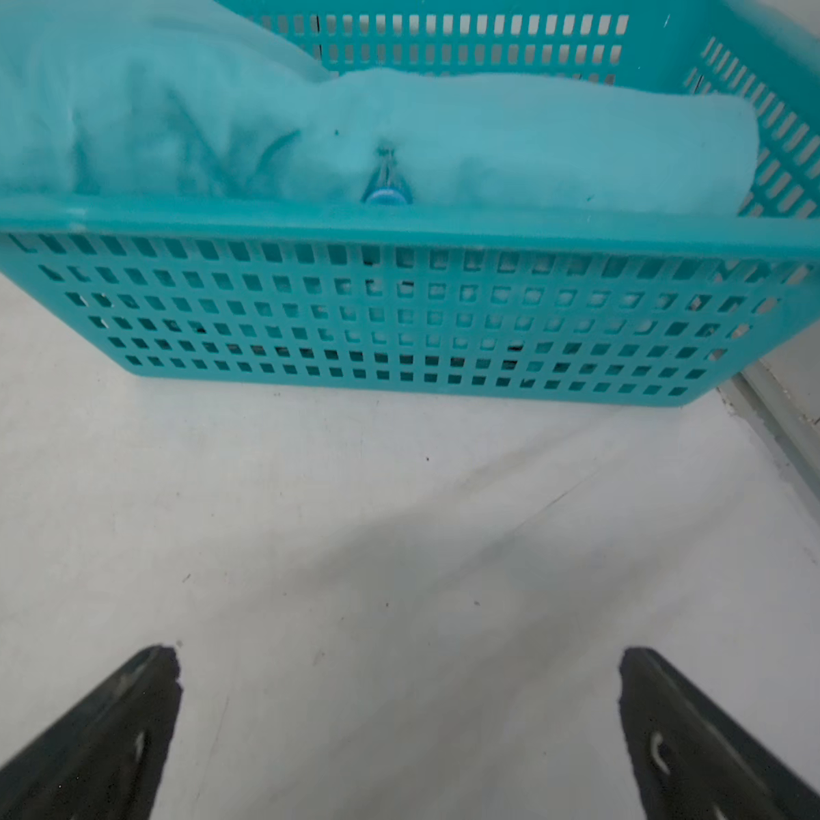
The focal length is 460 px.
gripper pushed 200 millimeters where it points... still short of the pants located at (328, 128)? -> no
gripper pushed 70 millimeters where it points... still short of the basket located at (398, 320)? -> yes
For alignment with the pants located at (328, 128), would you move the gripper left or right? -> left
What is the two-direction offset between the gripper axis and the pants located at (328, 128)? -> 25 millimeters to the left / 97 millimeters up
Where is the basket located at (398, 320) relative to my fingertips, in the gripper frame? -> 4 millimeters to the left / 38 millimeters up / 108 millimeters forward
